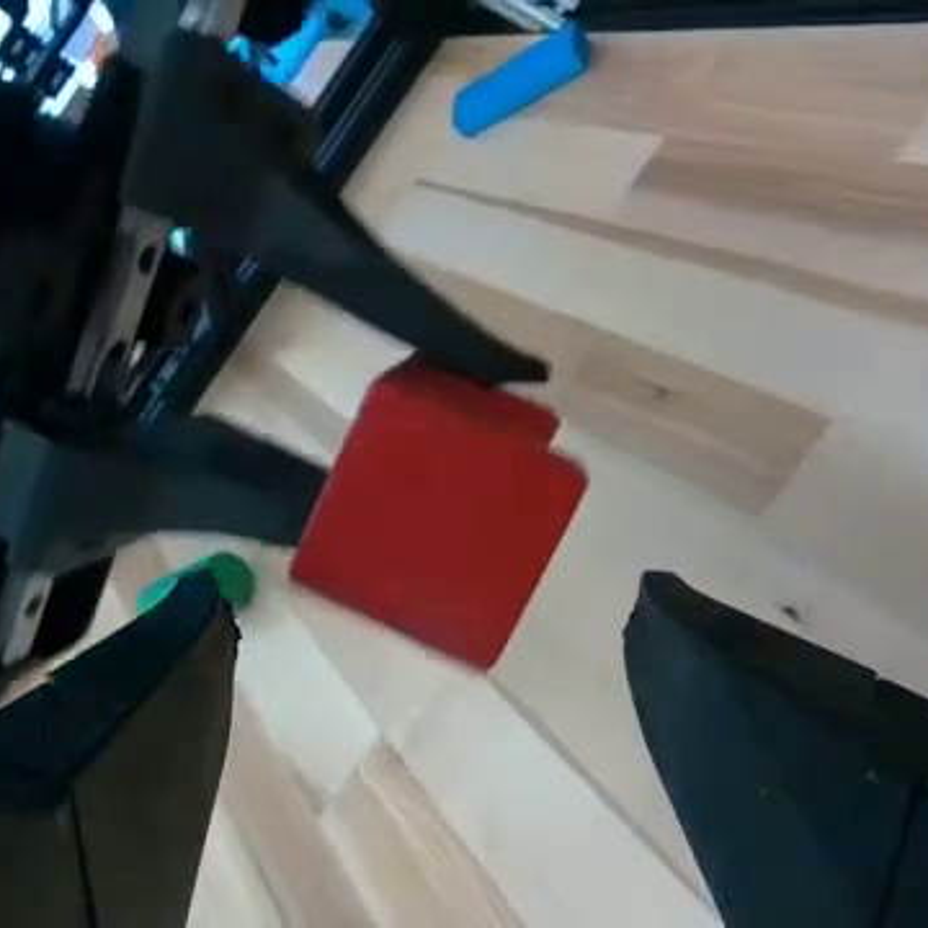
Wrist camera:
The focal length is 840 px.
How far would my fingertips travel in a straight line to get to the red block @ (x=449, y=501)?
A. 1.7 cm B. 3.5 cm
A. 1.7 cm
